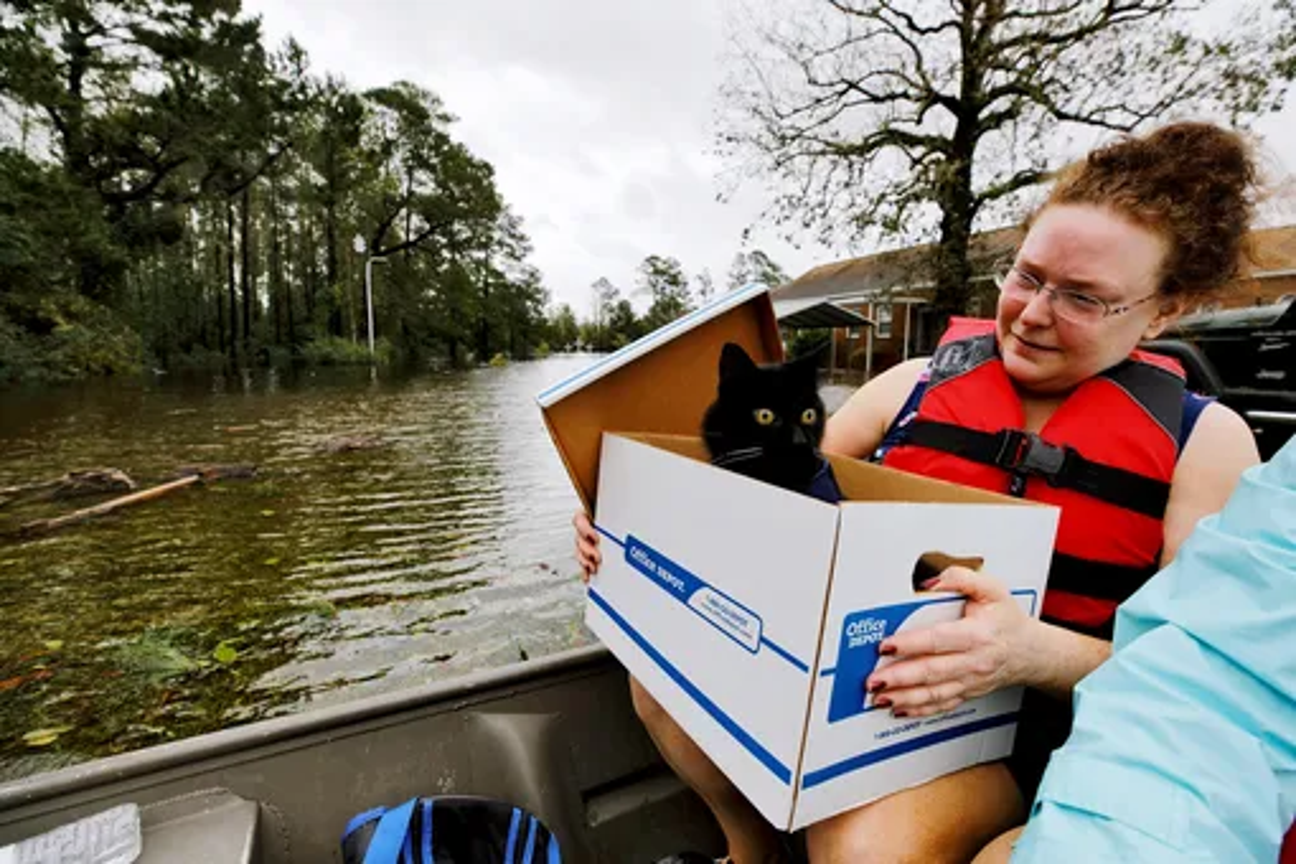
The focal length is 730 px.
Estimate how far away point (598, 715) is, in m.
0.89
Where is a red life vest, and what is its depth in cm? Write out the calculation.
Pixel: (1058, 461)
Endpoints: (933, 357), (1160, 547)
Size in the image = √((1160 − 933)² + (547 − 357)²) = 296 px
Physical size ≈ 26.9 cm
Distance = focal length × physical size ÷ size in the image = 730 × 26.9 ÷ 296 = 66.3 cm
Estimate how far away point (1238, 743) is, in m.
0.41
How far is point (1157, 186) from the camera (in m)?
0.64
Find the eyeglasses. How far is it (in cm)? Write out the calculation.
Pixel: (1060, 298)
Endpoints: (994, 280), (1147, 301)
Size in the image = √((1147 − 994)² + (301 − 280)²) = 154 px
Physical size ≈ 14.1 cm
Distance = focal length × physical size ÷ size in the image = 730 × 14.1 ÷ 154 = 66.8 cm
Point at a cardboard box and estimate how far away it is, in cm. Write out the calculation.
Pixel: (773, 578)
Endpoints: (585, 374), (951, 771)
Size in the image = √((951 − 585)² + (771 − 374)²) = 540 px
Physical size ≈ 39.9 cm
Distance = focal length × physical size ÷ size in the image = 730 × 39.9 ÷ 540 = 53.9 cm
